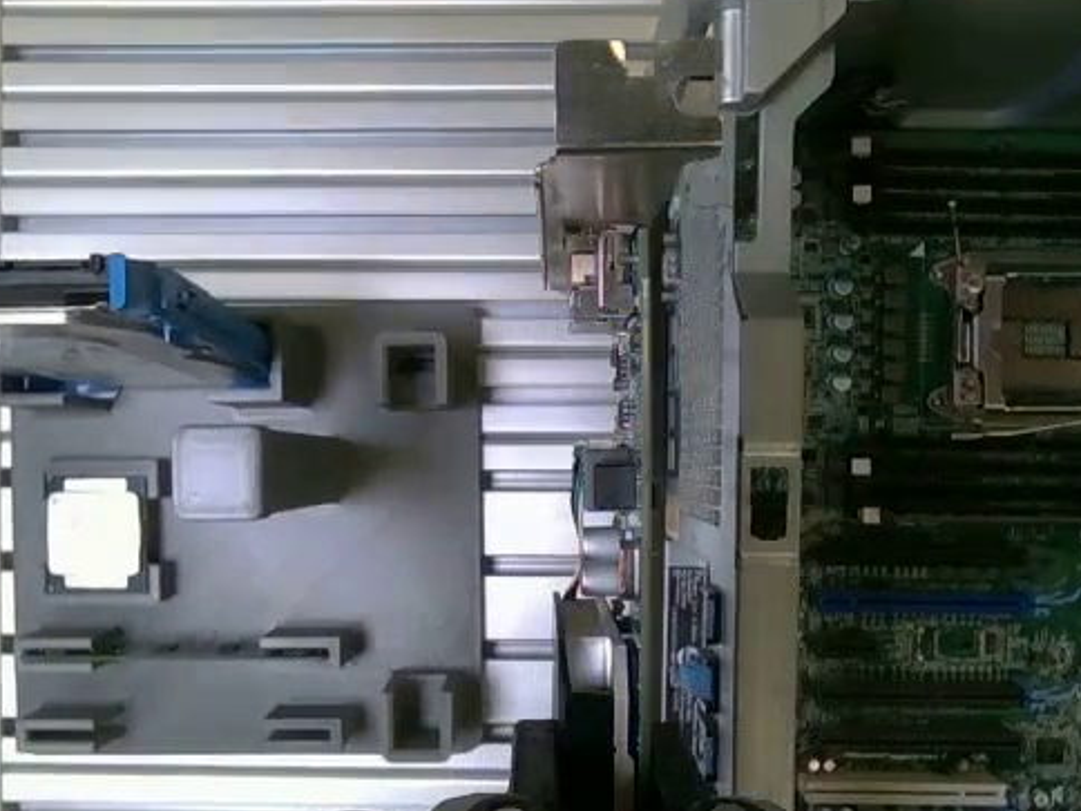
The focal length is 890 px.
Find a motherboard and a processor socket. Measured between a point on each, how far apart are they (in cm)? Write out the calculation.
Motherboard: pixel (1024, 649), depth ≈ 38.6 cm
Processor socket: pixel (1050, 329), depth ≈ 38.0 cm
Offset across the image ≈ 14.0 cm
Depth offset = 38.6 − 38.0 = 0.6 cm
Distance = √(offset across the image² + depth offset²) = √(14.0² + 0.6²) = 14.0 cm
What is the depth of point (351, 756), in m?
0.412
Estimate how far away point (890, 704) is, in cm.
38.6
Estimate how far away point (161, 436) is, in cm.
40.2
